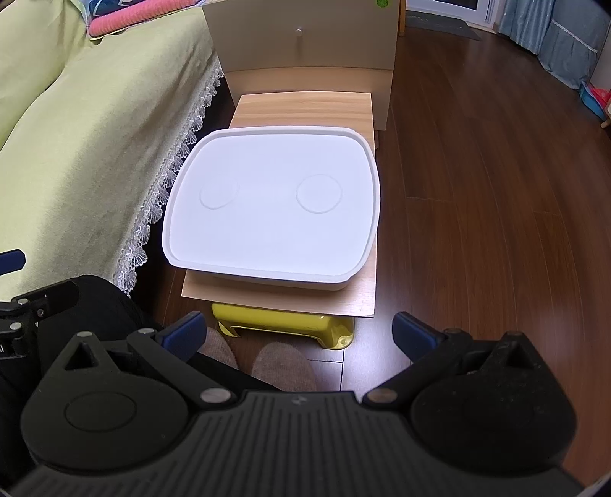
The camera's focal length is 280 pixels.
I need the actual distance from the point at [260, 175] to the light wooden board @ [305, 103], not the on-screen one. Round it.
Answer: approx. 30 cm
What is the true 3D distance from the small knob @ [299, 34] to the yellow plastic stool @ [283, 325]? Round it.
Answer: approx. 54 cm
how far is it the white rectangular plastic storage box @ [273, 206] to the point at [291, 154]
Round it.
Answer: approx. 8 cm
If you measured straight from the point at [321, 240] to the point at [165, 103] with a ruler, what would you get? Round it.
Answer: approx. 51 cm
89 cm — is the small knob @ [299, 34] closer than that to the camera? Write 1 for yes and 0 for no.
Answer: 1
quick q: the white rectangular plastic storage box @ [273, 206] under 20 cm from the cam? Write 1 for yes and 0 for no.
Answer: 0
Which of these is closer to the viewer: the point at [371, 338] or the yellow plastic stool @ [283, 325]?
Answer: the yellow plastic stool @ [283, 325]
